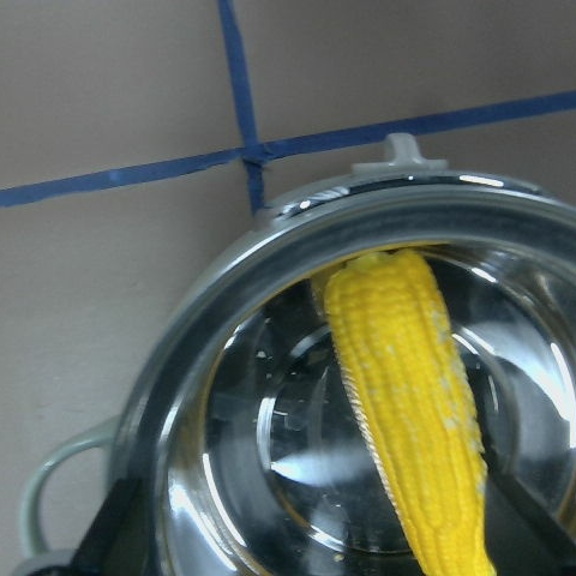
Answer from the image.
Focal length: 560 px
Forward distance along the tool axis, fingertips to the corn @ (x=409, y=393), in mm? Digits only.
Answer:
78
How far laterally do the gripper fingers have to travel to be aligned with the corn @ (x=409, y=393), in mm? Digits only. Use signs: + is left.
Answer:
-49
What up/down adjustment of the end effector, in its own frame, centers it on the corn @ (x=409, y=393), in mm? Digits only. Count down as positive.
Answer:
-5
